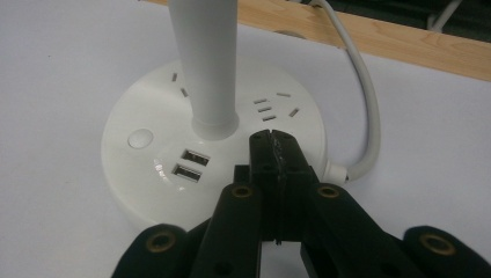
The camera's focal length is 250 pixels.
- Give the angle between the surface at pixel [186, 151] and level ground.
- 2 deg.
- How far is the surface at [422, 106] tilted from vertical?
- 90 deg.
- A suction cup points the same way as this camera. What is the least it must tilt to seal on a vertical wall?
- 56 deg.
